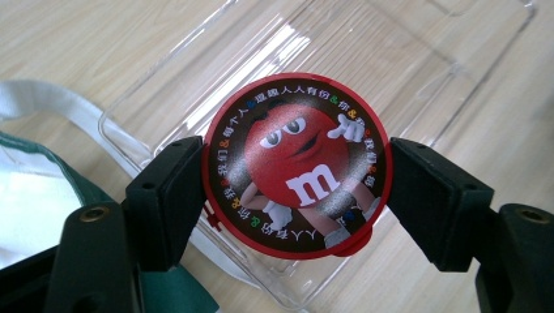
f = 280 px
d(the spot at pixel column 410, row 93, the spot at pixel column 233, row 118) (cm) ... 22.1
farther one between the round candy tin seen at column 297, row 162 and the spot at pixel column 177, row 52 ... spot at pixel column 177, row 52
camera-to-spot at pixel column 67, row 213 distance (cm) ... 18.7
